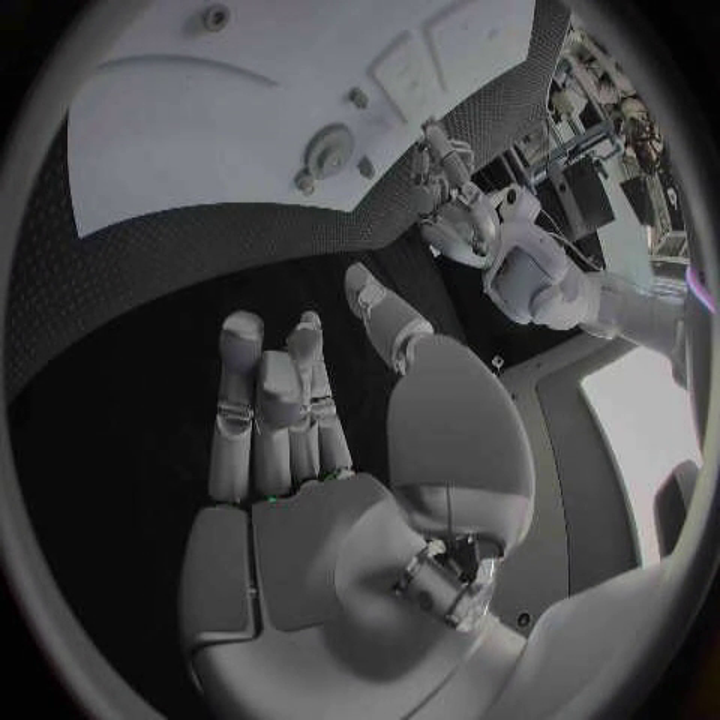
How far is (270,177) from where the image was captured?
173 mm

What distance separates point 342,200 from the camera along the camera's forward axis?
300 millimetres

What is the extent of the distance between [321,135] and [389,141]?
121 millimetres

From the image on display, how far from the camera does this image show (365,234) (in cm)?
51.7

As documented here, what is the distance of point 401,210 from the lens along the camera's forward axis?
0.50 meters

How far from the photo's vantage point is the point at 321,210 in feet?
0.97

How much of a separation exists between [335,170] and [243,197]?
0.11m

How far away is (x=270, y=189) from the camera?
0.19 meters

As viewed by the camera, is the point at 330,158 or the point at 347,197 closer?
the point at 330,158

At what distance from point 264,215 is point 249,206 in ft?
0.11

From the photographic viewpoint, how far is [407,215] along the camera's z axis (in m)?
0.56

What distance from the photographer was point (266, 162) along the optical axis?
152mm

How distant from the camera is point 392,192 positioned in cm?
37.8

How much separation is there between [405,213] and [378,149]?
0.35 meters

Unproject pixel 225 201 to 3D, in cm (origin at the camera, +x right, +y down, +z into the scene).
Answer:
(-13.2, -13.0, 15.8)

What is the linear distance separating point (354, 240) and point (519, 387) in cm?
255.1

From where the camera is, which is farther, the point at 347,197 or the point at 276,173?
the point at 347,197

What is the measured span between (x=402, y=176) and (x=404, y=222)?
0.964ft

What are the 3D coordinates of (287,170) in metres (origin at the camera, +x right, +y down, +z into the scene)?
(-0.073, -0.166, 0.178)

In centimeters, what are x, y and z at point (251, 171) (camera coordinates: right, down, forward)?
(-10.1, -14.7, 15.0)
